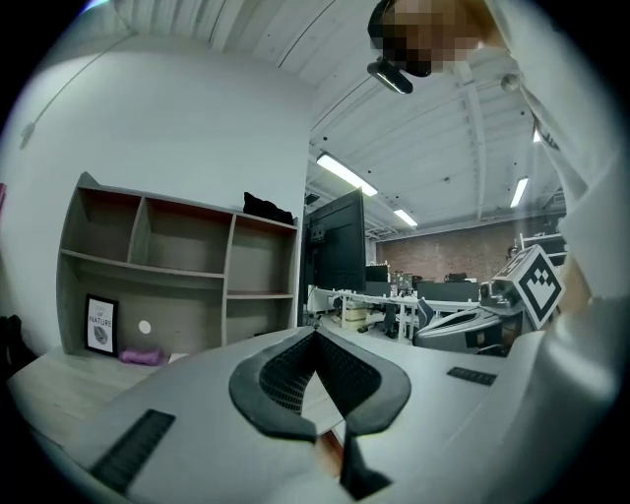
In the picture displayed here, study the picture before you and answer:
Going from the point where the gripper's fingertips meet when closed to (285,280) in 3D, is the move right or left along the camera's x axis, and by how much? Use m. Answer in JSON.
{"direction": "left", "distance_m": 0.136}

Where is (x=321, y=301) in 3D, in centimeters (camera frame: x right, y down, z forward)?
(18.8, 145.6, 412.9)

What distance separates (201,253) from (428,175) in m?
3.429

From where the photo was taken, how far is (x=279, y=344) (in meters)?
0.080

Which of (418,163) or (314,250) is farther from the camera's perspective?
(418,163)

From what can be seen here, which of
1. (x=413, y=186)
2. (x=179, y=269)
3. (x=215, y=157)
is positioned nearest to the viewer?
(x=179, y=269)

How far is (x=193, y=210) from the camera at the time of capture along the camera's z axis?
421 mm

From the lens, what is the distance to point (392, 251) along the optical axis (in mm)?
5314

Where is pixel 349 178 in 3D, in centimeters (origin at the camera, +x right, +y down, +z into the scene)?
(51.6, -106.7, 202.8)

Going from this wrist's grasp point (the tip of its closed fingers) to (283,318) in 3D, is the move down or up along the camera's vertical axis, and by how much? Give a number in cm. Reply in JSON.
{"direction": "down", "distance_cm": 24.4}

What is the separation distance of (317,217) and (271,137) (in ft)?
2.480

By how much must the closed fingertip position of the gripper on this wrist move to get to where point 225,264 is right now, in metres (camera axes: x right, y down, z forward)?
(-0.297, -0.010, 0.331)

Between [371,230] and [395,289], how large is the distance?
3035 mm

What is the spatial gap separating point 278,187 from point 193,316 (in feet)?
2.311

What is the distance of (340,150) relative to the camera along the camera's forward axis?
78.65 inches

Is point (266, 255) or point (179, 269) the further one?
point (266, 255)

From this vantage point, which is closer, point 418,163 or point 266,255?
point 266,255

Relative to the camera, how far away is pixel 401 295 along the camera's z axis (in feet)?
6.979

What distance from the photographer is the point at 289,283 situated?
616 millimetres

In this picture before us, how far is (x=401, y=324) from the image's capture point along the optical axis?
1992 mm

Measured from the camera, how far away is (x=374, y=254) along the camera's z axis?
5462mm

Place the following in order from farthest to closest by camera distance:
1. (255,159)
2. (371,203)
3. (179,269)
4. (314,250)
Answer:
1. (371,203)
2. (314,250)
3. (255,159)
4. (179,269)

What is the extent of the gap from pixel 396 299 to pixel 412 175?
2.270 m

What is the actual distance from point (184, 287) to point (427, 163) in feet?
10.737

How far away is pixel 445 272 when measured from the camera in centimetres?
378.8

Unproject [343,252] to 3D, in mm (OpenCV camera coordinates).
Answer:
(199, 10, 1035)

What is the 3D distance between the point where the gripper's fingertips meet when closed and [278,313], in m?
0.617
